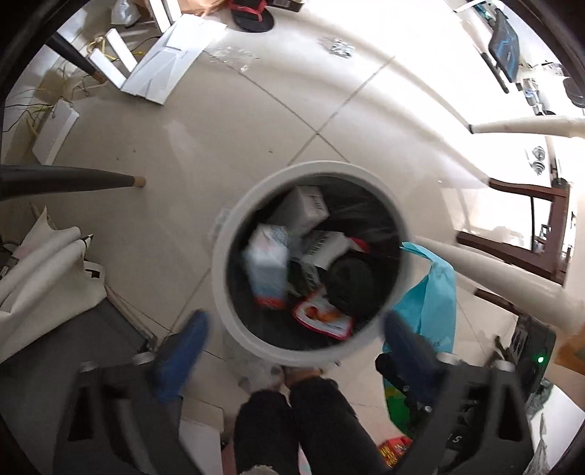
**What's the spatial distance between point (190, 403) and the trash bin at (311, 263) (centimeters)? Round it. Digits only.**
58

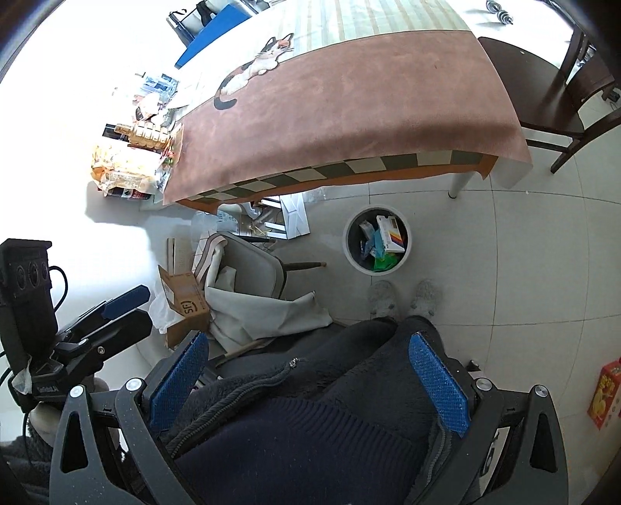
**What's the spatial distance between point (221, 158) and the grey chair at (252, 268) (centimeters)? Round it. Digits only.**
44

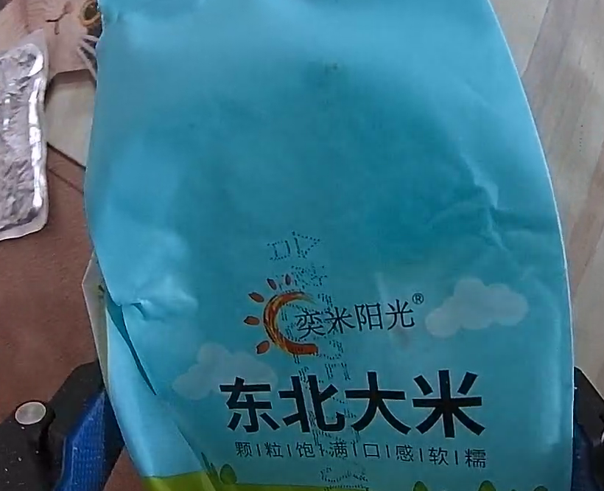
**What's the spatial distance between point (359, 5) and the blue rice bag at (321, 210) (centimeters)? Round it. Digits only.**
4

